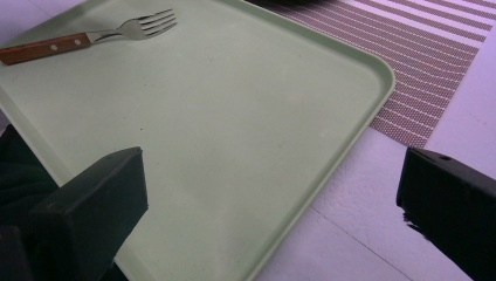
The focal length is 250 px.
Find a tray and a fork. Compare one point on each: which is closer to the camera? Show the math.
Tray: pixel (234, 128), depth ≈ 22.0 cm
Fork: pixel (88, 36), depth ≈ 29.6 cm
Depths: 22.0 < 29.6
Closer to the camera: tray
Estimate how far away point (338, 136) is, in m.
0.207
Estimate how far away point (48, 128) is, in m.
0.237
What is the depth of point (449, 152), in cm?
19.7
